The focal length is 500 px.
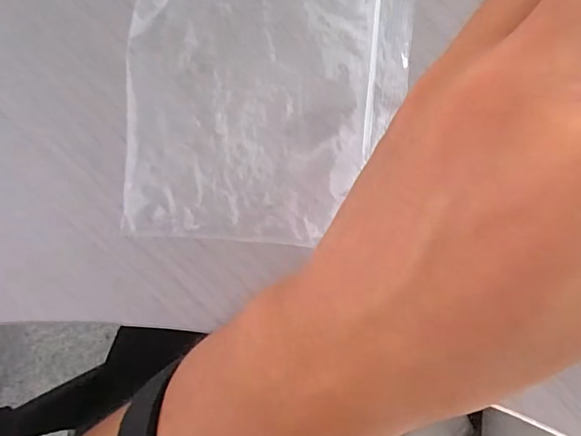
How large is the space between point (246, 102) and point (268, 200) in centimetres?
3.8

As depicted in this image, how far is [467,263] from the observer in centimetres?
9.9

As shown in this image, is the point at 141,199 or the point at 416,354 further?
the point at 141,199

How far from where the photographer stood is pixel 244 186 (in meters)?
0.189

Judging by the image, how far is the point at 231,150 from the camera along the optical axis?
0.623 feet

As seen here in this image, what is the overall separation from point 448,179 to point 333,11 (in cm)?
10.7

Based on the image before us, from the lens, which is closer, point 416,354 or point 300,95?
point 416,354

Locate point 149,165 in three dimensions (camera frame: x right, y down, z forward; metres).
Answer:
(-0.051, -0.019, 0.193)

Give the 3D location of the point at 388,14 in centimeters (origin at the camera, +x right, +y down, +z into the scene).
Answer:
(3.5, -7.2, 17.3)

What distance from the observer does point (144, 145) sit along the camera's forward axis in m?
0.193

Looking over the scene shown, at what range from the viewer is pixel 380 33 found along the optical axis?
0.174 m

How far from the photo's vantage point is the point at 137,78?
0.630 feet

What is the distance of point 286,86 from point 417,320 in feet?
0.364

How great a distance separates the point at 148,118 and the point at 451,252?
133mm

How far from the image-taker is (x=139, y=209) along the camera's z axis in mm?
195

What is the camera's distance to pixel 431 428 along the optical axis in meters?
0.304

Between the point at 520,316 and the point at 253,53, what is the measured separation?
0.449 feet

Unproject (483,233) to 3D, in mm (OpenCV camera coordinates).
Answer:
(38, 3, 95)

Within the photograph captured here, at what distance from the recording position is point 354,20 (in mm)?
180

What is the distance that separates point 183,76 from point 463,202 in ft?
0.427

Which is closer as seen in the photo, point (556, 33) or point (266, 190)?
point (556, 33)
